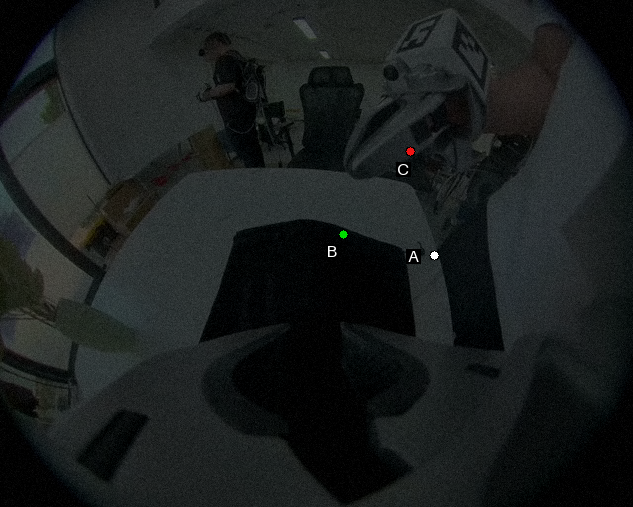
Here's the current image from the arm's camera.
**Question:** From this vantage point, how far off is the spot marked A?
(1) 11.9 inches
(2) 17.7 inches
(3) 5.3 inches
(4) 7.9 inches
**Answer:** 4

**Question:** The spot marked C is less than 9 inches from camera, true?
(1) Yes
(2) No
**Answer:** 1

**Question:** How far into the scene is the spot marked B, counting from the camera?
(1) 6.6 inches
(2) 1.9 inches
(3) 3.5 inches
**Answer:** 1

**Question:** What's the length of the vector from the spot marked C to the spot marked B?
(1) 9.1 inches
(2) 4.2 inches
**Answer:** 2

